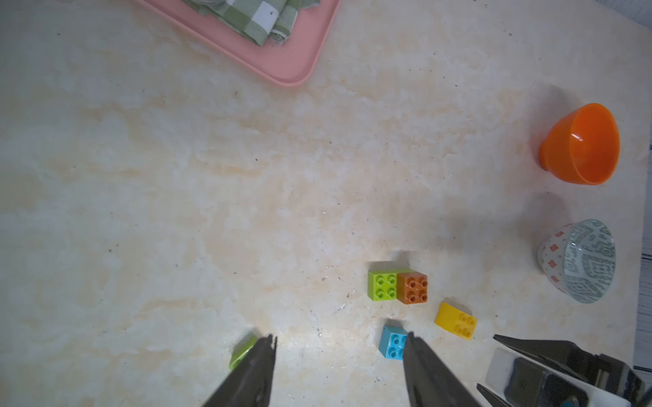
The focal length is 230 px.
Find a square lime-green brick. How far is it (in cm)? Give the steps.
Position in the image: (381, 280)
Opposite edges: (367, 285), (396, 285)
Apparent size = 396 - 367 = 29 px
Real size ≈ 3.6 cm
Depth = focal length · real size / apparent size = 230 · 3.6 / 29 = 28.6 cm
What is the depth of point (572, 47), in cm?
39.6
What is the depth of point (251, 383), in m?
0.069
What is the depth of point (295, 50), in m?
0.265
